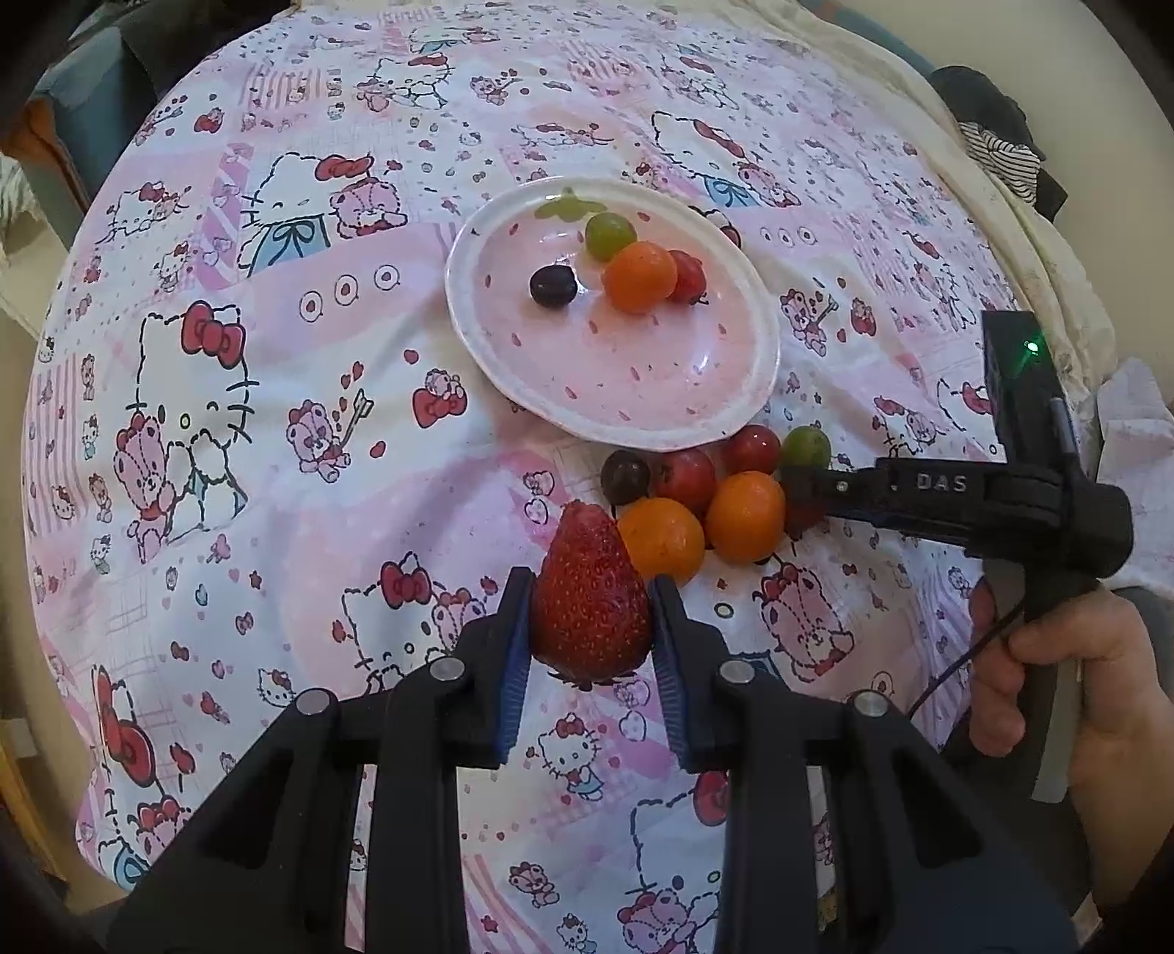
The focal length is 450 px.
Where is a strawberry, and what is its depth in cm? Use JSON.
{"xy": [588, 604], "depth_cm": 9.8}
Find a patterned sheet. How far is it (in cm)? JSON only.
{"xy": [279, 488], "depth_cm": 17.2}
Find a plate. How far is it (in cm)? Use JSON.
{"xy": [674, 376], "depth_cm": 25.4}
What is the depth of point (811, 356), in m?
0.273
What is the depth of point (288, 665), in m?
0.144
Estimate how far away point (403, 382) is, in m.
0.203
